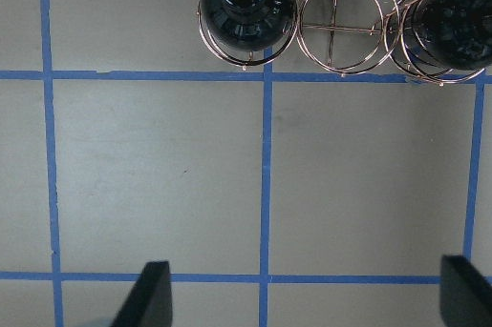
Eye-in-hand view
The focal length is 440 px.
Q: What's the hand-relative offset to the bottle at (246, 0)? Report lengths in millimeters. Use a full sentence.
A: To bring the fingertips to the bottle at (246, 0), the gripper must move 24 millimetres left, 107 millimetres up and 84 millimetres forward.
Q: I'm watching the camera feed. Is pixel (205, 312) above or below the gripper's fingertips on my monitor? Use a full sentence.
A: In the photo, pixel (205, 312) is below the gripper's fingertips.
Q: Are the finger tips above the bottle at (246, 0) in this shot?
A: No.
